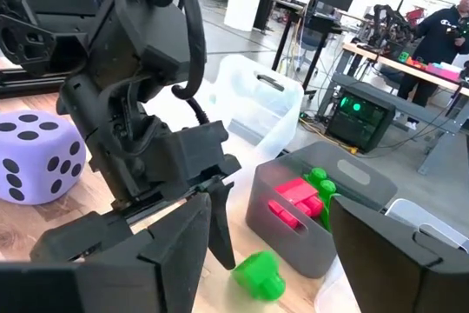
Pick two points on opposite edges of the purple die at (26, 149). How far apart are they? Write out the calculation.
Physical size ≈ 10.3 cm
Edges: (26, 110), (26, 203)
Size in pixels = 203 - 110 = 93 px
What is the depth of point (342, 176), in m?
0.463
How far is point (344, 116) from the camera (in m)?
2.824
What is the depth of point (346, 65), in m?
2.990
